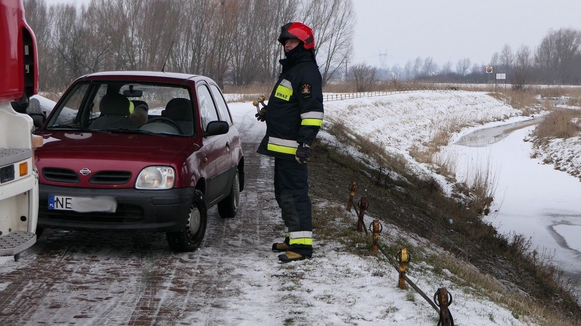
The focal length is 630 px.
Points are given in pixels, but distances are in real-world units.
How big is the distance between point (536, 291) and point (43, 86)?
34507 mm

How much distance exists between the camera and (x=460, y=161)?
86.1ft

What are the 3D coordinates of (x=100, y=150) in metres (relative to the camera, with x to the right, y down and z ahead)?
(-1.74, -0.11, 5.77)

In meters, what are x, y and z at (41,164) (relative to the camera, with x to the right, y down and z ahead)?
(-2.24, 0.01, 5.68)

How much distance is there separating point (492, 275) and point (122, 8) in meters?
41.1

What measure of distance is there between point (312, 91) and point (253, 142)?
39.1 ft

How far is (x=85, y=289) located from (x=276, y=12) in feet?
204

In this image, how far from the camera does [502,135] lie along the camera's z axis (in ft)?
131

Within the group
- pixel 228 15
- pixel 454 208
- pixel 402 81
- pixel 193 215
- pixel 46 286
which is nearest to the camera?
pixel 46 286

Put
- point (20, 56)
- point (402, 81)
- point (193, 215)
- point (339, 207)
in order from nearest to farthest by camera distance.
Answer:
point (20, 56) < point (193, 215) < point (339, 207) < point (402, 81)

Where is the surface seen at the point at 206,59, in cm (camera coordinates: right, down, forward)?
(-736, -908, 5550)

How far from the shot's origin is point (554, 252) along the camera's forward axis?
1309 cm

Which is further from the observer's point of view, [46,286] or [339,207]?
[339,207]

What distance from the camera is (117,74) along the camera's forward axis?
22.7 ft

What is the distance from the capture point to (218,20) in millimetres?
53938

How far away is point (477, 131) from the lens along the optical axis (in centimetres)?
4272

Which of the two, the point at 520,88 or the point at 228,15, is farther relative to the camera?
the point at 520,88

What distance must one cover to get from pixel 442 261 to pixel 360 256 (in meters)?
1.47

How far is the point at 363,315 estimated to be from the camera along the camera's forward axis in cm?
470

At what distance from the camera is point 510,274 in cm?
1059

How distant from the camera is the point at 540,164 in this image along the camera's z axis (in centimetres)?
2798

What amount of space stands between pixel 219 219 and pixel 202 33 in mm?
47538

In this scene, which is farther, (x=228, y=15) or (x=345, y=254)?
(x=228, y=15)
